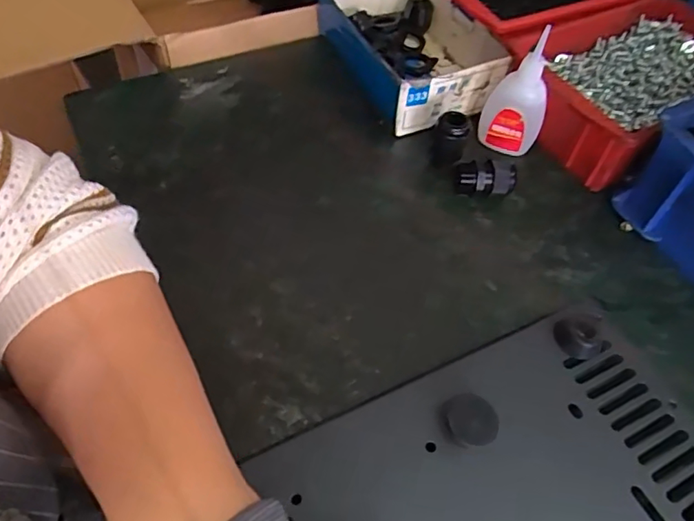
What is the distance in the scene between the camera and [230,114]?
43.7cm

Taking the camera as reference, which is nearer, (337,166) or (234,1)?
(337,166)

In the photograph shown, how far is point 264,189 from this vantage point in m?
0.396

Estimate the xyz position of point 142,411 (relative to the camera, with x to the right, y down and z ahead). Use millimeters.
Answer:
(-86, 64, 230)

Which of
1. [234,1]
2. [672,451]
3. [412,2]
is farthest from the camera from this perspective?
[234,1]

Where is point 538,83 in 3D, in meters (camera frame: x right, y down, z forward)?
(0.137, -0.127, 0.391)

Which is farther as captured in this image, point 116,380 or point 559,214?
point 559,214

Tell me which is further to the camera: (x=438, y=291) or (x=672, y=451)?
(x=438, y=291)

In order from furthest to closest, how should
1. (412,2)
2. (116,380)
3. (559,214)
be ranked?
1. (412,2)
2. (559,214)
3. (116,380)

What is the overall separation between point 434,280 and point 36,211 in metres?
0.230

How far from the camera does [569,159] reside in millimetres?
422

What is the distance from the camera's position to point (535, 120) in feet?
1.365

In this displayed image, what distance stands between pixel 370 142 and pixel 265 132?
8.4 centimetres

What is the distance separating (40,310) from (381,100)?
0.962 ft

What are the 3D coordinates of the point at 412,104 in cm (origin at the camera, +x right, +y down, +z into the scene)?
(5.0, -11.9, 41.7)

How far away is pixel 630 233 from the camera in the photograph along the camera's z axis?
0.397 metres

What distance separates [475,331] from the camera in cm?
33.7

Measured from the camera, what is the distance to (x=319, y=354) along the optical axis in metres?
0.323

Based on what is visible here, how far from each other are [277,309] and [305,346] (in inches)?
1.27

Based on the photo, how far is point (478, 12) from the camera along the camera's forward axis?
45.0 cm

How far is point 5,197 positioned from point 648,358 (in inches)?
13.86

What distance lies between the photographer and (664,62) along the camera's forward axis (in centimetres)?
48.1

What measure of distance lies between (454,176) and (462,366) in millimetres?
154
